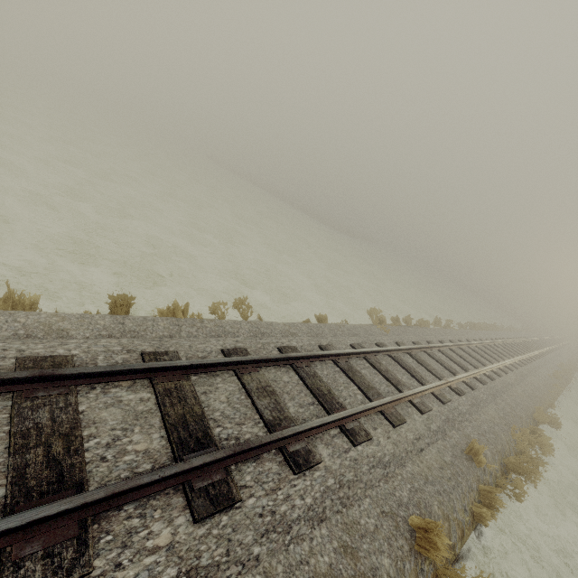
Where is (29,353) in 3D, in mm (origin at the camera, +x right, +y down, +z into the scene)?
(-3297, 820, 3670)

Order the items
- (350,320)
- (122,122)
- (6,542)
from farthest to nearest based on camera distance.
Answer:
(122,122)
(350,320)
(6,542)

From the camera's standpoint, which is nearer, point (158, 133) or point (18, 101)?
point (18, 101)

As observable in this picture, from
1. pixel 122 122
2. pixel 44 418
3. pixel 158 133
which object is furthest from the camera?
pixel 158 133

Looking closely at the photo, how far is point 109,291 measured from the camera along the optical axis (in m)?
7.71

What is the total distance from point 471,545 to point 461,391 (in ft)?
14.8

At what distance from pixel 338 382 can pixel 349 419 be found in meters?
1.13

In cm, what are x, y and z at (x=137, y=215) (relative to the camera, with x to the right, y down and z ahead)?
(-717, -349, 1370)

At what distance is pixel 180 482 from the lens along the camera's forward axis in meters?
3.08

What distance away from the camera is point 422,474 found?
5.22m

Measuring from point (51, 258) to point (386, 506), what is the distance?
9.52 m

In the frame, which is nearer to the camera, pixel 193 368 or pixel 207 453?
pixel 207 453

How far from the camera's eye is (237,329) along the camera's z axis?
6703 mm

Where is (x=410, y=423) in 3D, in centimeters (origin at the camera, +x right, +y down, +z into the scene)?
(263, 290, 625)

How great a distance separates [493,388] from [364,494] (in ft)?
30.9

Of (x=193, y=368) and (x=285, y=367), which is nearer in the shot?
(x=193, y=368)

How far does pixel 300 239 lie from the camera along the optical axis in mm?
26625

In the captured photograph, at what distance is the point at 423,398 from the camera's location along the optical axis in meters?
7.54

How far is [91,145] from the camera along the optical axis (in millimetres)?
21969

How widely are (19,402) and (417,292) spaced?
1253 inches

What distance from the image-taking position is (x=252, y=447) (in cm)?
367
